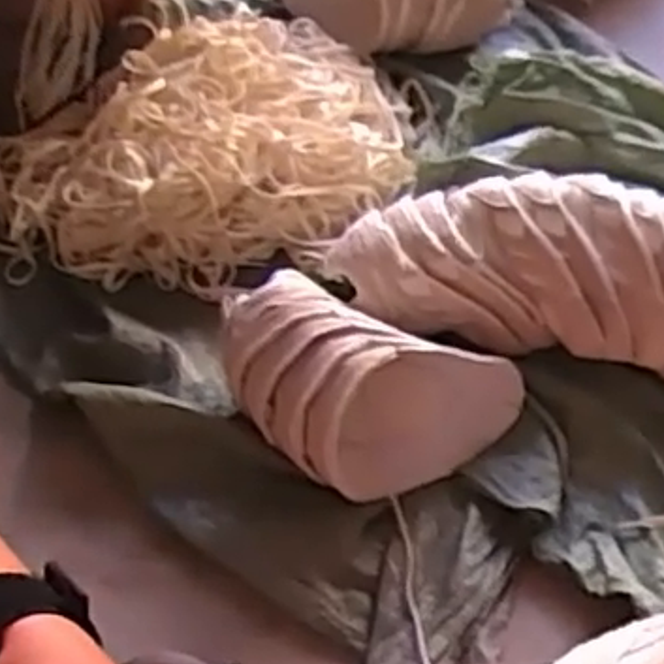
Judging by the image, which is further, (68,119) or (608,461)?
(68,119)

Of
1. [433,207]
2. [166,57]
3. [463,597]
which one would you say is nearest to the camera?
[463,597]

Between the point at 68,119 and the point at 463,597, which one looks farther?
the point at 68,119

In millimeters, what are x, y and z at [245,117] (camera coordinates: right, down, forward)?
(-91, -226, 1195)

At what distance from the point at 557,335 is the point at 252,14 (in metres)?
0.538

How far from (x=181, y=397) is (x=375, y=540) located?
23.1 centimetres

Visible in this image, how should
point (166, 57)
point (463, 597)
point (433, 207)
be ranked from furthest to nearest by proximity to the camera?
point (166, 57) → point (433, 207) → point (463, 597)

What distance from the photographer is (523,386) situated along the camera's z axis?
107.4cm

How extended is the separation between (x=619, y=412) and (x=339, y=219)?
1.177ft

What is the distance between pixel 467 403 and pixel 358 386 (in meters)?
0.112

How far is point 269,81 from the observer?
1.224 meters

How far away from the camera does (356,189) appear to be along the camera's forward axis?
1204 mm

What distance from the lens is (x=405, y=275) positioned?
42.12 inches

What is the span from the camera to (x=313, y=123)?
121.3cm

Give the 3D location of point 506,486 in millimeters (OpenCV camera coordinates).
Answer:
(163, 143, 1026)

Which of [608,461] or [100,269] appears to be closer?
[608,461]

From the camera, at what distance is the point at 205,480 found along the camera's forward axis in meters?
1.036

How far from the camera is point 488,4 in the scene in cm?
135.5

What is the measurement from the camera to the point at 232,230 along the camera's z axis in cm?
118.4

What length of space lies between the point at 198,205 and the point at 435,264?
25.7 cm

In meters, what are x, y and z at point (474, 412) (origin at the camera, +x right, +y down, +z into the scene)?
(0.136, 0.077, 1.051)

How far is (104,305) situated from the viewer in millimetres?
1133

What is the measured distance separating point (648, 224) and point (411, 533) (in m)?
0.368
